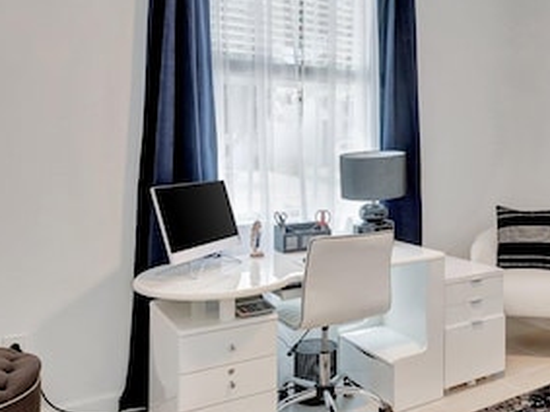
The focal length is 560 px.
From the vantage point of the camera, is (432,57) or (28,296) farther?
(432,57)

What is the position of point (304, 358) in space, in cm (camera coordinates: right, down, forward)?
(18, 78, 306)

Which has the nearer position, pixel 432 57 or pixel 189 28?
pixel 189 28

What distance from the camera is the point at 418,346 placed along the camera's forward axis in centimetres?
289

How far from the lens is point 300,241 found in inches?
119

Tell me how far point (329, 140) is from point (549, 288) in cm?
154

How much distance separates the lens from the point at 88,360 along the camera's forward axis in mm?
2897

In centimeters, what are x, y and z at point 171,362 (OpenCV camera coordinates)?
(-38, 61, 245)

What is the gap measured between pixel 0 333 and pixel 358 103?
82.1 inches

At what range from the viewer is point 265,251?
3077mm

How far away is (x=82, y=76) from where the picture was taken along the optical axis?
2.72 m

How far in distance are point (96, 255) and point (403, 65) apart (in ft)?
6.52

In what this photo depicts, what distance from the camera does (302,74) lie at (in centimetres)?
311

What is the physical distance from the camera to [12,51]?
260cm

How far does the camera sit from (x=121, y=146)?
2.82 m

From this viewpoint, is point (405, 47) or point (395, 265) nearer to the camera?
point (395, 265)

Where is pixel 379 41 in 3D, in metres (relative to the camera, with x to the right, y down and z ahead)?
(0.65, -1.01, 3.30)

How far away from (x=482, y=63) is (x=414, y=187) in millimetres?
1117

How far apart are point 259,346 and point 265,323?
0.31ft

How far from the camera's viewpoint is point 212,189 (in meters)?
2.73

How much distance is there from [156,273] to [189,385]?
1.74ft
